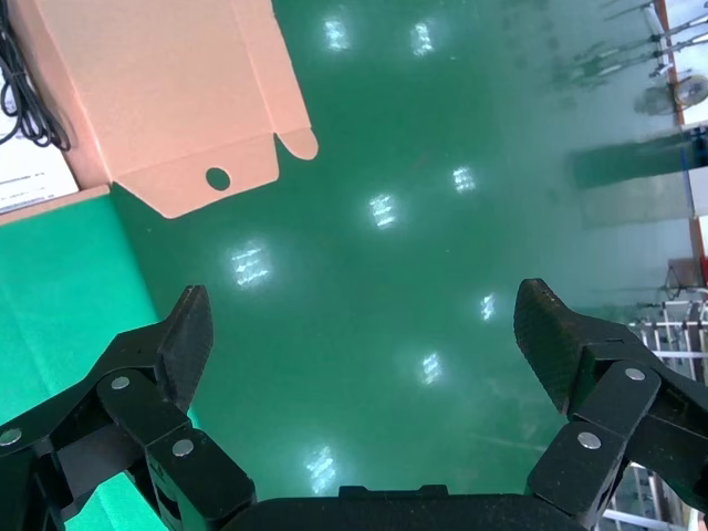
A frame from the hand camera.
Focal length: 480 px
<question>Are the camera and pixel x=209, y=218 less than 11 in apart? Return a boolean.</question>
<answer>False</answer>
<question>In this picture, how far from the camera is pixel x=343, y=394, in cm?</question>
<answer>63.9 cm.</answer>
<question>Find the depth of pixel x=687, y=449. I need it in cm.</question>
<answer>9.5 cm.</answer>
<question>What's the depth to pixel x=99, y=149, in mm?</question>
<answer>371 mm.</answer>
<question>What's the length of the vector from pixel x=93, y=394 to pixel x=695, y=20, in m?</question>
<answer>5.395 m.</answer>
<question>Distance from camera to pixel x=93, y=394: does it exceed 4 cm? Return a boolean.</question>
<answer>True</answer>
